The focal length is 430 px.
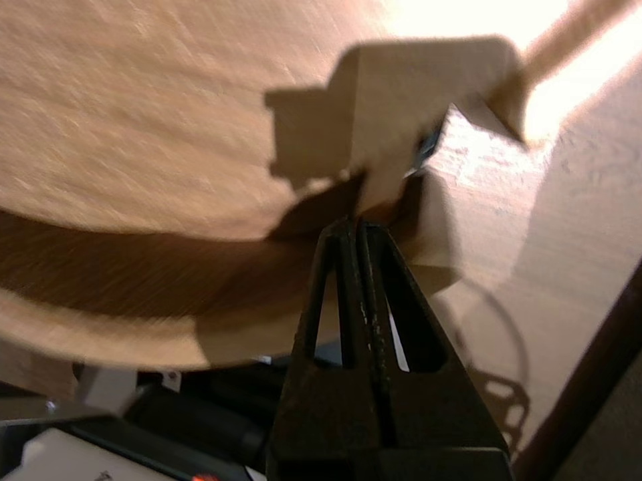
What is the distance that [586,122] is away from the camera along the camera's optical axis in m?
0.590

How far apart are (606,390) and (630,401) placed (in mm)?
164

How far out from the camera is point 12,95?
14.9 centimetres

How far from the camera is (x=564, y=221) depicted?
0.629m

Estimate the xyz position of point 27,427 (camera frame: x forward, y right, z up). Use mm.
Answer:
(305, -217, -138)

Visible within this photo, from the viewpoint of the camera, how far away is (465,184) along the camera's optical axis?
2.140 ft

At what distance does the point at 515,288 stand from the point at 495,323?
0.066m

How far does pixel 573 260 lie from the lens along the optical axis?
0.641 meters

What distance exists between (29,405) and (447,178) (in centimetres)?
56.7

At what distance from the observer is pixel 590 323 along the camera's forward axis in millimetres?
661

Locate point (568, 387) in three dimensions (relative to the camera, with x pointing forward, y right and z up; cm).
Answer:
(69.6, 39.3, -23.5)

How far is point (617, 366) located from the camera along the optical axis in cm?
66.9

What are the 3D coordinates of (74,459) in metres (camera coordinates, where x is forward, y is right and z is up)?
(0.290, -0.172, -0.153)

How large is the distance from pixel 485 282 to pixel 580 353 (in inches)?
7.11

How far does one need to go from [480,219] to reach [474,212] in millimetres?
14

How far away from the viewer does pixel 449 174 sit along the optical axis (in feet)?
2.131

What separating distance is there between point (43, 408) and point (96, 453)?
67 millimetres

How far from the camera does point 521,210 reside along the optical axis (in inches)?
25.17
